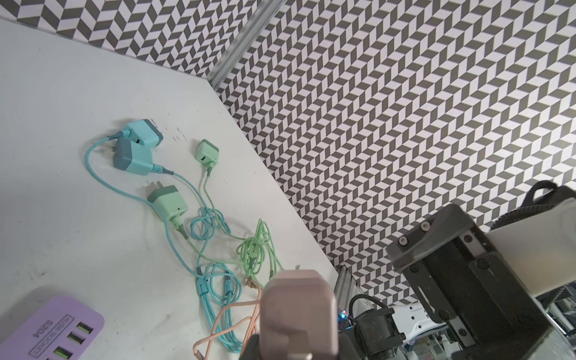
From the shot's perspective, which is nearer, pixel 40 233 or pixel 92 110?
pixel 40 233

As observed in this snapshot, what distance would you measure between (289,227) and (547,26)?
2.404ft

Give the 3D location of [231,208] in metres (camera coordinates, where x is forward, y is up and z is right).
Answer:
(0.529, -0.064, -0.121)

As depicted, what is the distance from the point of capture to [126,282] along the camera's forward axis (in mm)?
287

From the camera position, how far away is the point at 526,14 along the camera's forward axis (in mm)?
573

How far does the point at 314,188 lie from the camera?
0.809m

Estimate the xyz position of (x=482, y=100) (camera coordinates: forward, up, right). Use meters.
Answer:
(0.620, 0.186, 0.490)

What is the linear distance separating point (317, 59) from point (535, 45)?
50.2cm

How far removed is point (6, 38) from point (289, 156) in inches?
23.97

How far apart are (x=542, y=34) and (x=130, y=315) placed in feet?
3.051

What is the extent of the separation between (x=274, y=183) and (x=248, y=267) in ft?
1.163

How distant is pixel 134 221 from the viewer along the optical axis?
343 mm

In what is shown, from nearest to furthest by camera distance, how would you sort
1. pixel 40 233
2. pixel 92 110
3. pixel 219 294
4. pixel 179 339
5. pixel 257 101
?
pixel 40 233, pixel 179 339, pixel 219 294, pixel 92 110, pixel 257 101

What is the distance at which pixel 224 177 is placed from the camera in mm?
572

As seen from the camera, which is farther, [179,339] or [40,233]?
[179,339]

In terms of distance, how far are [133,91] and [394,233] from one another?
754 mm

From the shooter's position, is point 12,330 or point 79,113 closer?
point 12,330

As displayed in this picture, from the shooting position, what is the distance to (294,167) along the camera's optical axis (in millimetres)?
819

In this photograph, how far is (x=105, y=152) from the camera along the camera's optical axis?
376 millimetres

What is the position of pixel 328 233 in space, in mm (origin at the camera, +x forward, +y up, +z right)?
(818, -177, 143)

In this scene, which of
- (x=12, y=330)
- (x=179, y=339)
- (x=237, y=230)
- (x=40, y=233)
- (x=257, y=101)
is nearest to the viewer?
(x=12, y=330)

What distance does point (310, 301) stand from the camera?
0.074 metres

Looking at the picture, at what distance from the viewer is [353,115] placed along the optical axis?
730mm
